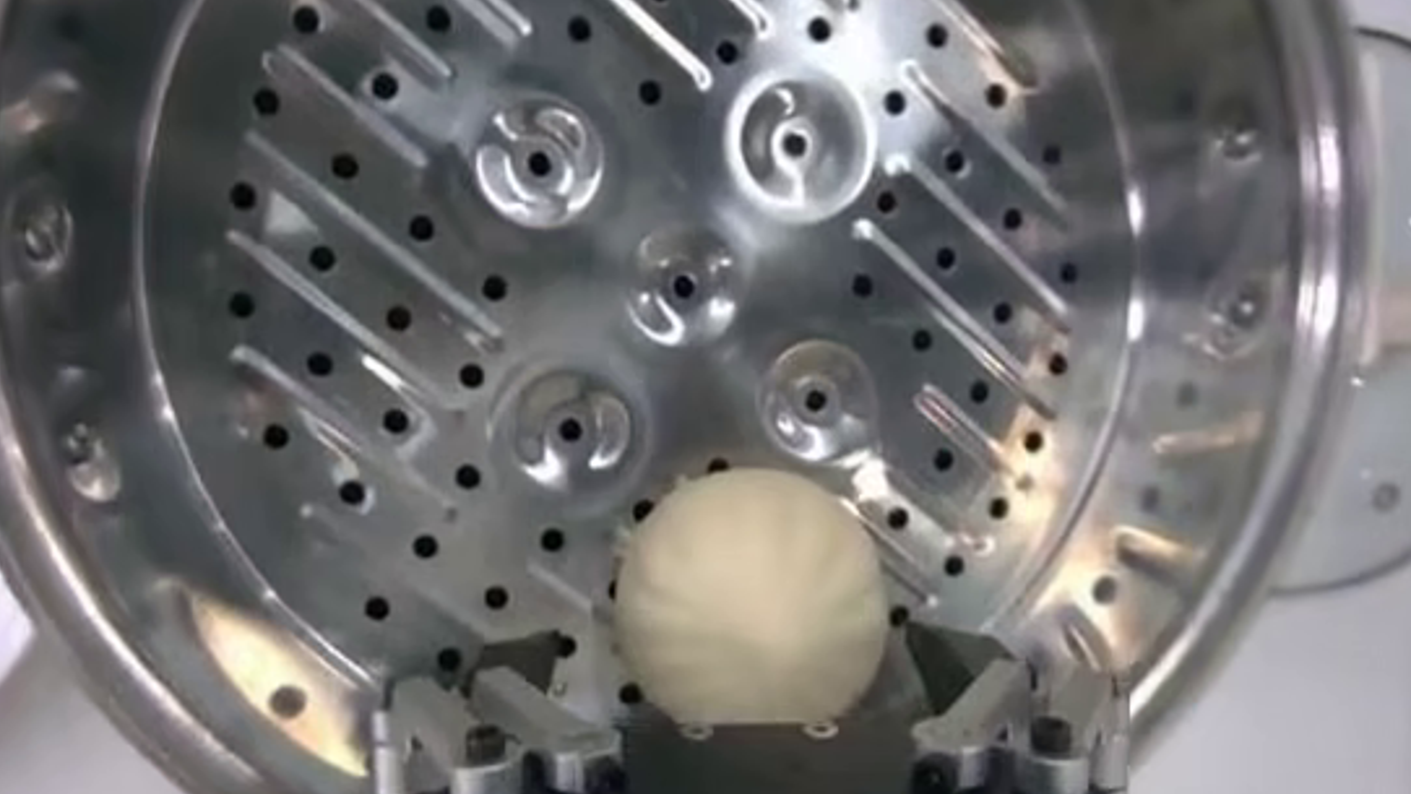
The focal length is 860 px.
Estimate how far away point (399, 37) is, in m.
0.220
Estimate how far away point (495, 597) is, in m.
0.250
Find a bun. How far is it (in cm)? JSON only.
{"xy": [745, 592], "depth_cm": 21.1}
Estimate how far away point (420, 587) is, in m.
0.242
